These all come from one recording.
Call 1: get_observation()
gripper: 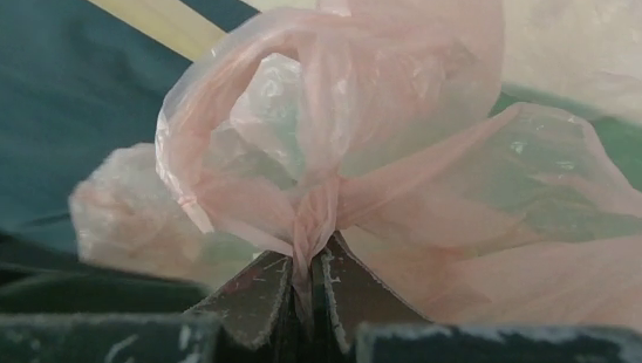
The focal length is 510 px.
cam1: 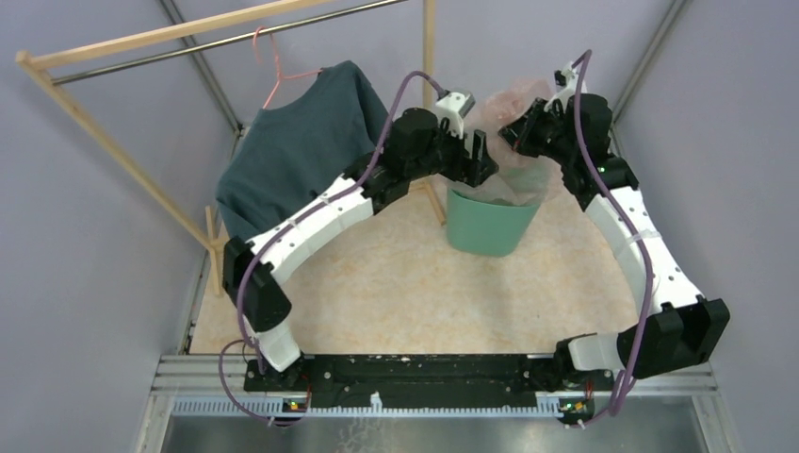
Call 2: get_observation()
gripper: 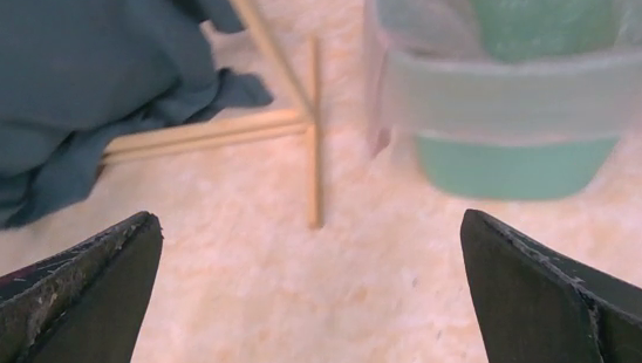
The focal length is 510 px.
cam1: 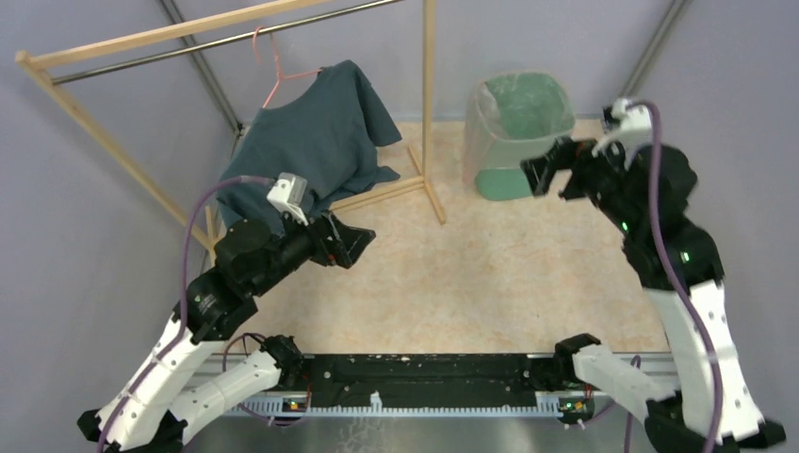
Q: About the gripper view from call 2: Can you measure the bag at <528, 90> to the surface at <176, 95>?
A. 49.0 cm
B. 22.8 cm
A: A.
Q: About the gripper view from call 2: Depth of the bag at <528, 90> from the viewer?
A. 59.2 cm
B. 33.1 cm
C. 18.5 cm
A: B.
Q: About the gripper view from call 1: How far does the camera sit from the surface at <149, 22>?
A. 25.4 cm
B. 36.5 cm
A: A.
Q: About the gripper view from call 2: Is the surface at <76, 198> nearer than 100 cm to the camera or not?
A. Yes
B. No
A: A.
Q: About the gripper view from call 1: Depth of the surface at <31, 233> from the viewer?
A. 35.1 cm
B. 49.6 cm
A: B.
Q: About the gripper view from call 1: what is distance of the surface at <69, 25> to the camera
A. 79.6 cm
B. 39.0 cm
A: B.
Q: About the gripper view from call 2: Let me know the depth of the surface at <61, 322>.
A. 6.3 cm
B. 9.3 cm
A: B.
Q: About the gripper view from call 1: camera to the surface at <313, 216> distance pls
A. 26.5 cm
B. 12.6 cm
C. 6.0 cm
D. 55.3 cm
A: B.
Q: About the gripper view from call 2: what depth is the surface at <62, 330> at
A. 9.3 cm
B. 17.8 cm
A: A.
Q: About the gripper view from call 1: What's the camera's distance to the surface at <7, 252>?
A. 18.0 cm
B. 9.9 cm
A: A.
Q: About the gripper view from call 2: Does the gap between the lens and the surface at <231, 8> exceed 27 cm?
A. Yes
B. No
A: A.
